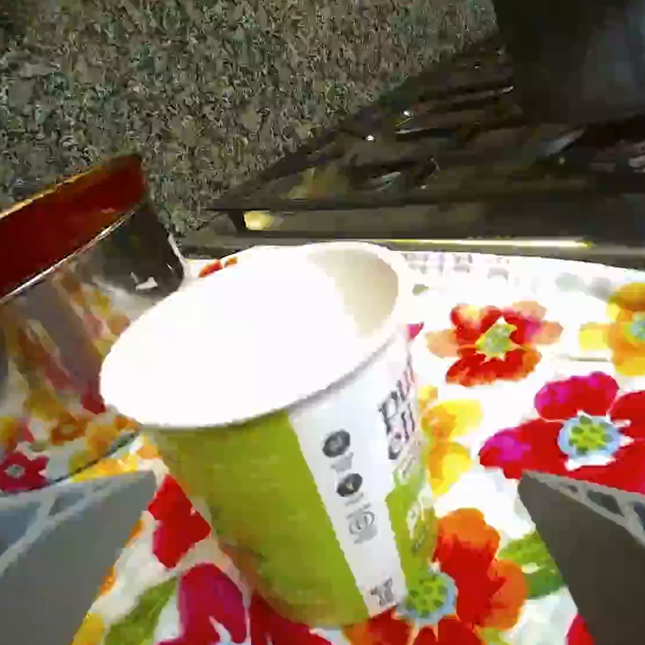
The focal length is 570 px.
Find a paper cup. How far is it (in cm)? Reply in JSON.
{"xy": [332, 515], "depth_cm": 13.8}
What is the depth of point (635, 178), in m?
0.29
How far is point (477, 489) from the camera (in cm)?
19.6
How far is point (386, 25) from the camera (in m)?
0.82
